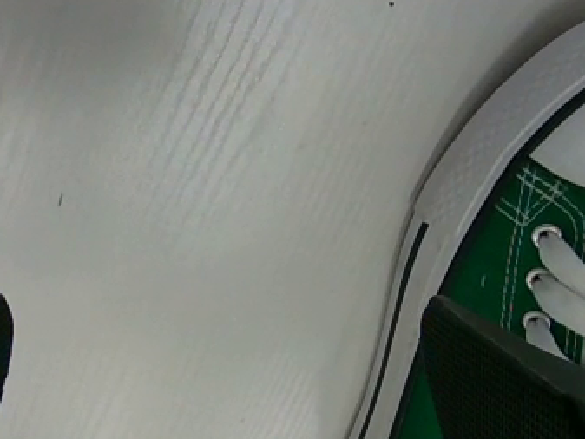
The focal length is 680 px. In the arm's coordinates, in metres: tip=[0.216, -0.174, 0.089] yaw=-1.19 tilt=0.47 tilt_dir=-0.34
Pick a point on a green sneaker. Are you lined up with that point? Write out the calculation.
Green sneaker: at (547, 217)
Where the gripper would land: (138, 172)
Offset right in the image ≈ 0.127 m
Offset up in the image ≈ -0.017 m
Image right, in the arm's axes = (cos(yaw), sin(yaw)) = (cos(-1.19), sin(-1.19)) = (0.372, -0.928)
Image up, in the arm's axes = (-sin(yaw), cos(yaw)) = (0.928, 0.372)
Move = offset right × image right + offset up × image up = 0.127 × (0.372, -0.928) + (-0.017) × (0.928, 0.372) = (0.031, -0.124) m
Target = tip + move = (0.216, -0.174) + (0.031, -0.124) = (0.247, -0.298) m
Length of the move = √(0.031² + (-0.124)²) = 0.128 m
Lined up (within 0.02 m)? 0.128 ≥ 0.02, so no
